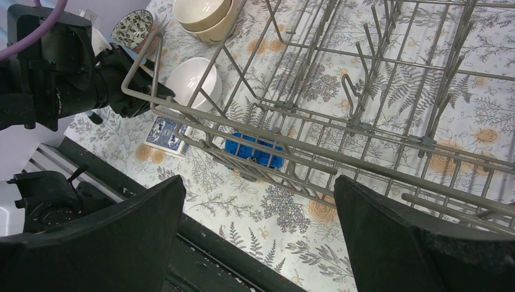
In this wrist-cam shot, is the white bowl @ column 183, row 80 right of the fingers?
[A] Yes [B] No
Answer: [B]
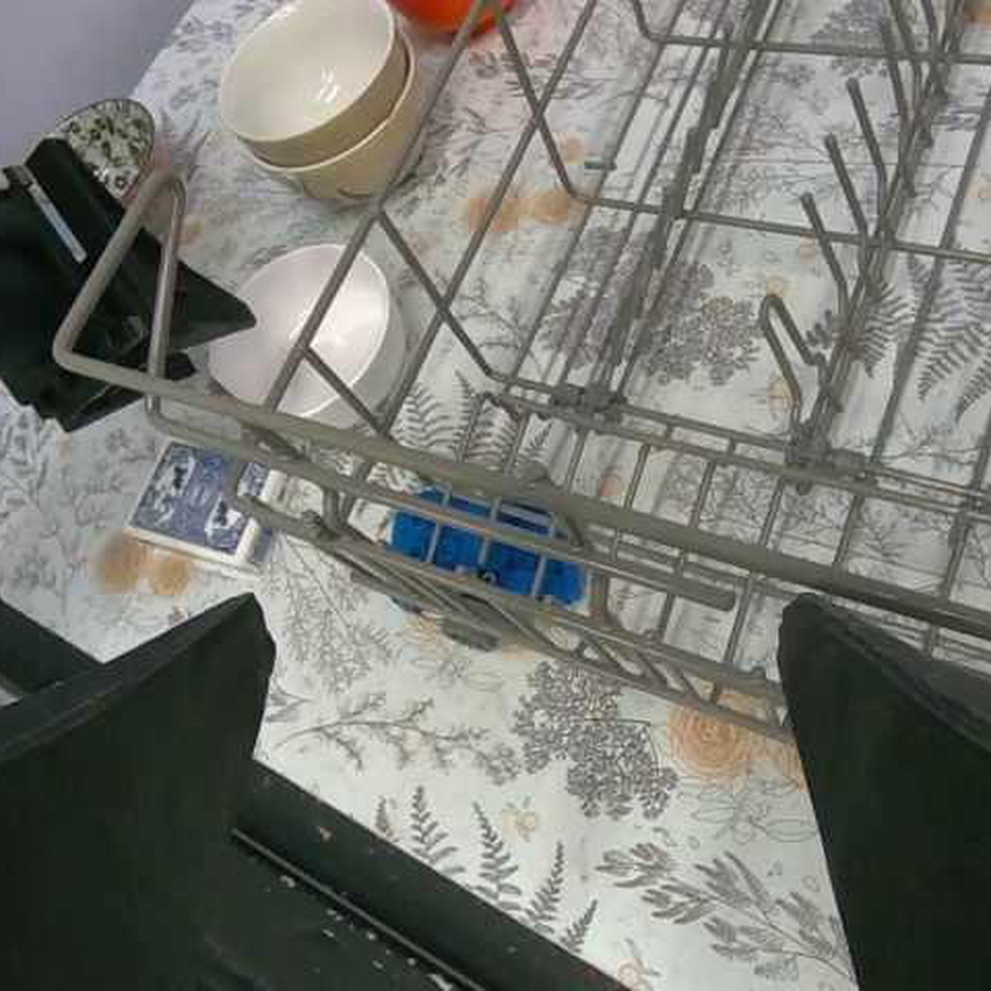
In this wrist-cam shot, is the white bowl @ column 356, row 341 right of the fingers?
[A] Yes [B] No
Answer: [B]
